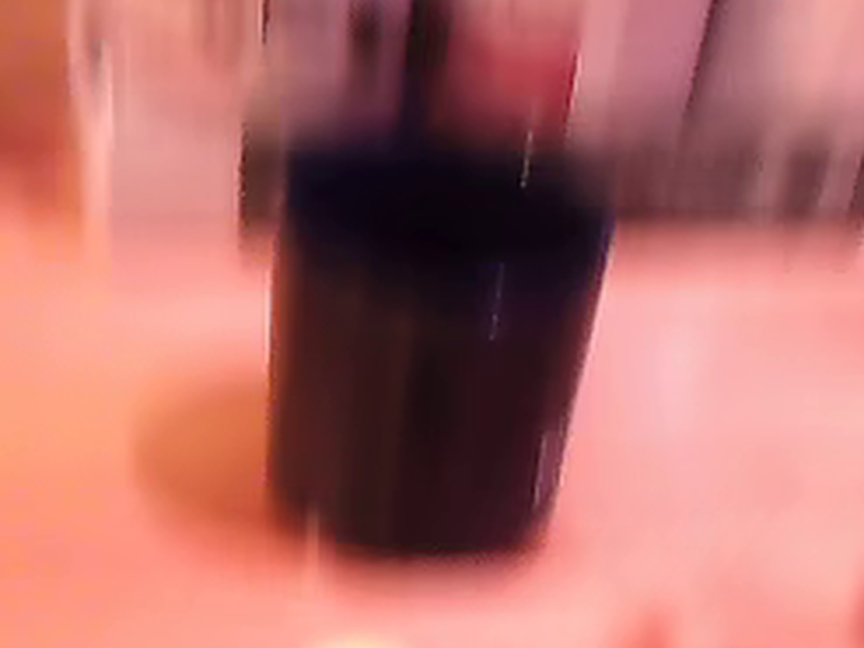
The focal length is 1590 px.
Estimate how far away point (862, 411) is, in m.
0.481
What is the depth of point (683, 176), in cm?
53.2
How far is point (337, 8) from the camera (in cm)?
46.4
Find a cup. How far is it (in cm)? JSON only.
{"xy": [407, 327], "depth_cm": 35.8}
